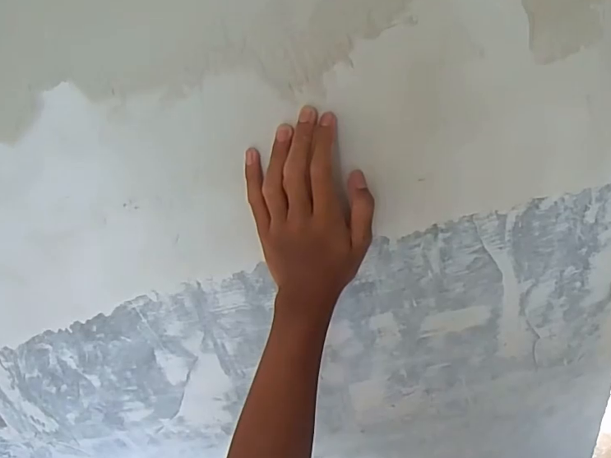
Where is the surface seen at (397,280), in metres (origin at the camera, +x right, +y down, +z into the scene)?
(0.088, 0.050, 0.481)

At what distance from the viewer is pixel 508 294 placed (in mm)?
491

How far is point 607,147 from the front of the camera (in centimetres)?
39.4

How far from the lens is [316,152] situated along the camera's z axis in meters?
0.39

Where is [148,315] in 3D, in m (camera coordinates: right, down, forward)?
(-0.170, 0.086, 0.509)

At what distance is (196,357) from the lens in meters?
0.54

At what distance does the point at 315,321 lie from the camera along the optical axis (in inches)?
16.72

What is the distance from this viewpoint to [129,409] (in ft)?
1.95

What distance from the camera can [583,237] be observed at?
44.8 cm

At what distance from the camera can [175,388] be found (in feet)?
1.87

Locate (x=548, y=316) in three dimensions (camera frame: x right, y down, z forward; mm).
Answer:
(265, 99, 507)

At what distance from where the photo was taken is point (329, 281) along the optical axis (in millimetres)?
425

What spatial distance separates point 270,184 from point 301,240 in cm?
5.3
